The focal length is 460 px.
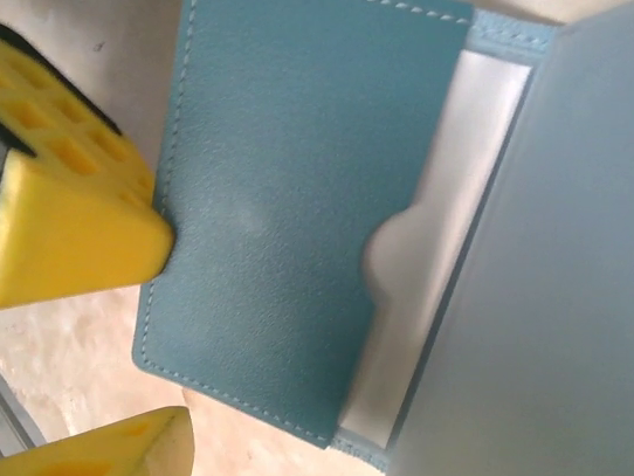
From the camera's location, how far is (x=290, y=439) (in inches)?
5.05

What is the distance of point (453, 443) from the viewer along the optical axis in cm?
7.9

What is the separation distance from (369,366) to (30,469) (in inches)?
2.90

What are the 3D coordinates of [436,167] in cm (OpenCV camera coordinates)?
(2.7, -1.6, 10.5)

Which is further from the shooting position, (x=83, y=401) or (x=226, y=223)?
(x=83, y=401)

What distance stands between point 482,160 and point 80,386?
18.4cm

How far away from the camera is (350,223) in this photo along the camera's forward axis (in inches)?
3.96

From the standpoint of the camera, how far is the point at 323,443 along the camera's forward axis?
4.47 inches

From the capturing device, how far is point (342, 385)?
4.32 inches

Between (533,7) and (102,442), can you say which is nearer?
(102,442)

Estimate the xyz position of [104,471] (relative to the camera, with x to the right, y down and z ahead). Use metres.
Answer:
(-0.032, 0.036, 0.068)

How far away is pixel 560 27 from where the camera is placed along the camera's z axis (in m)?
0.091

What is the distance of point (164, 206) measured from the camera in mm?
112

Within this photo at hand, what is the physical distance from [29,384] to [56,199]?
0.178 m

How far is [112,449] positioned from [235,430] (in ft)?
0.247

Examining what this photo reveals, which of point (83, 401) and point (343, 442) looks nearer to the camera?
point (343, 442)

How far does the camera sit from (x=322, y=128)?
0.097m

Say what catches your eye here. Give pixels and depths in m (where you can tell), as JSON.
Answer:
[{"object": "teal pocket", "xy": [300, 192], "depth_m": 0.101}, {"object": "grey sleeve", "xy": [557, 321]}]
